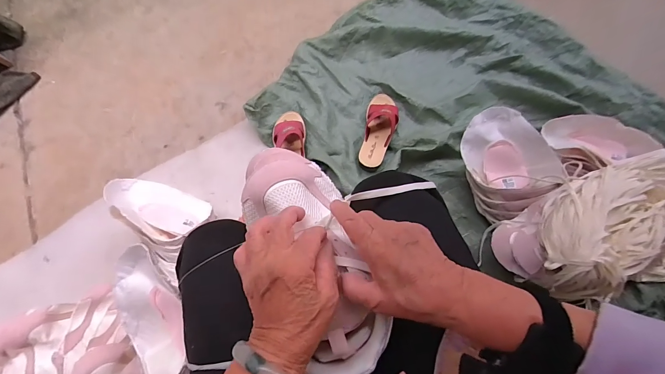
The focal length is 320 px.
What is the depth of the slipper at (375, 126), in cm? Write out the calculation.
Opposite edges: (386, 94), (372, 169)
Actual size across the view ≈ 20.5 cm
Size in pixels = √((386 − 372)² + (169 − 94)²) = 76 px
Distance = focal length × actual size / size in pixels = 320 × 20.5 / 76 = 86.3 cm
